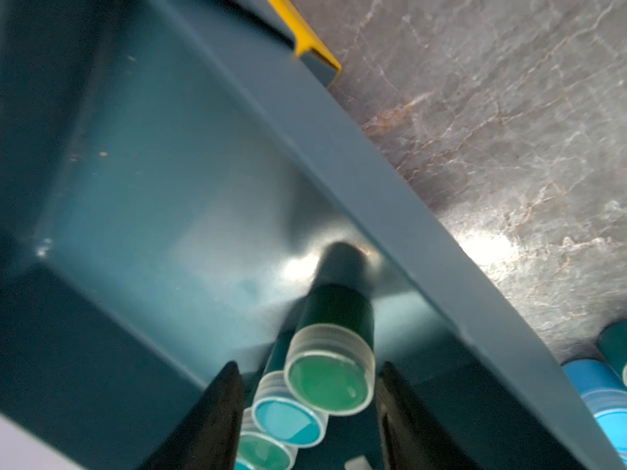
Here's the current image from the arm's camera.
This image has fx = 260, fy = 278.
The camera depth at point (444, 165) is 16 centimetres.
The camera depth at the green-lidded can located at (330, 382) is 10 centimetres.
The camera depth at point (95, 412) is 13 centimetres.
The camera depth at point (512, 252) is 17 centimetres.
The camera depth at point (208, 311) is 14 centimetres.
